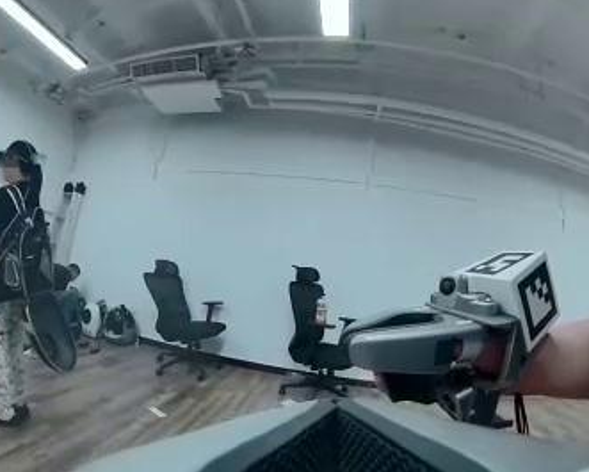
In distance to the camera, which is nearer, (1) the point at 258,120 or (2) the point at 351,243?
(2) the point at 351,243

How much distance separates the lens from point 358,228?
8.657 feet

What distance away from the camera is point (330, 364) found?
1.988 meters

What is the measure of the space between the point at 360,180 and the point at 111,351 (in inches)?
123.02

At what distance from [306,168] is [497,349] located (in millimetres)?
2812

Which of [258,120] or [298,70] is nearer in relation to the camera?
[298,70]

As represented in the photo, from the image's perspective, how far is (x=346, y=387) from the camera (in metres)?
2.239

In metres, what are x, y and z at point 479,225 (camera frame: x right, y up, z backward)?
(1.904, 0.157, -2.429)

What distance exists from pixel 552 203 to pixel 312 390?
10.943 feet

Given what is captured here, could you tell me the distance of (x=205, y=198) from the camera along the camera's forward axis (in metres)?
2.983

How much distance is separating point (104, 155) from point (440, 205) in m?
4.305

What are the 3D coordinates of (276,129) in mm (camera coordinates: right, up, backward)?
(-212, 1206, -3004)

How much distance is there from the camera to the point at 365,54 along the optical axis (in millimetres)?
2451

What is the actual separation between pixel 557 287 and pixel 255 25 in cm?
424.5

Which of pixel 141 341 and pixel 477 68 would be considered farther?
pixel 141 341

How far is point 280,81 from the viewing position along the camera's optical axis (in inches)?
112.27

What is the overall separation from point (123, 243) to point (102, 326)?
1016mm

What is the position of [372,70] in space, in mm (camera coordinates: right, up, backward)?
(759, 1729, -2534)

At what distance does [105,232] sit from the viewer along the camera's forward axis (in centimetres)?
316.0

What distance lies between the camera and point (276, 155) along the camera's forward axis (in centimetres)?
293.8

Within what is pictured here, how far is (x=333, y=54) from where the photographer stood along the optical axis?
250.2cm
